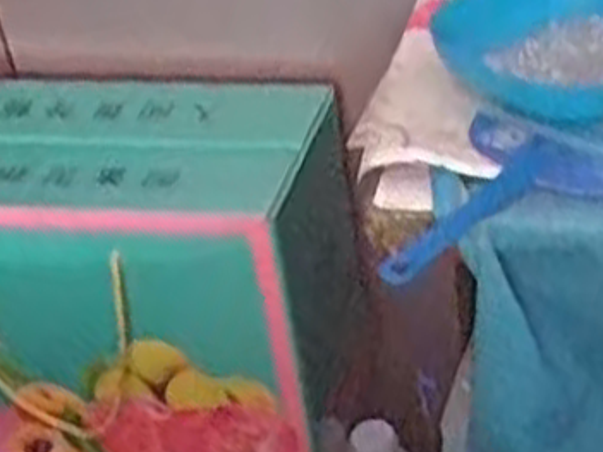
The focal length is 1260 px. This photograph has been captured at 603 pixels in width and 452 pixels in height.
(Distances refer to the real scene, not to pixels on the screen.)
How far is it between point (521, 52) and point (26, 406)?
0.412 metres

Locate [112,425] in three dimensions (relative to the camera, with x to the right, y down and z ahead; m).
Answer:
(-0.122, 0.130, 0.841)

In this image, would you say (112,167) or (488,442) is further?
(112,167)

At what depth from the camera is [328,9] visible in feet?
2.617

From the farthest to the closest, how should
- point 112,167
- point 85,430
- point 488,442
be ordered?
point 85,430
point 112,167
point 488,442

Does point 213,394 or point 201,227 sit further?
point 213,394

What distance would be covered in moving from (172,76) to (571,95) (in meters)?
0.356

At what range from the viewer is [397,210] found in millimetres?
596

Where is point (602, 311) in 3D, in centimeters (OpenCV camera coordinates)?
(14.8, 4.2, 61.0)

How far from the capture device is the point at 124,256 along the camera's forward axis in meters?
0.755

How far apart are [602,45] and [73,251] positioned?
328mm

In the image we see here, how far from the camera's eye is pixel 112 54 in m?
0.893

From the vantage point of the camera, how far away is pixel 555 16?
0.678 meters

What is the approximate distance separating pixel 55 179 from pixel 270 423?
0.201 metres

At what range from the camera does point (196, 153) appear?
0.772 m

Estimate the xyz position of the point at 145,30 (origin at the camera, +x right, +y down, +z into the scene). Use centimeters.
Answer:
(-10.3, -13.1, 87.4)

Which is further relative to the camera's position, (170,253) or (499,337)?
(170,253)

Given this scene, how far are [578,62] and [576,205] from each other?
112 millimetres

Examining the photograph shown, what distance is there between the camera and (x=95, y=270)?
2.512ft

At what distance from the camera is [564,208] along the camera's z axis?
1.891 ft

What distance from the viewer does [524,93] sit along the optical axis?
617mm

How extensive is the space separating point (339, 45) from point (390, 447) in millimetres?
299

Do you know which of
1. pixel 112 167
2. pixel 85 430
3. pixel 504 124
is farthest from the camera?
pixel 85 430
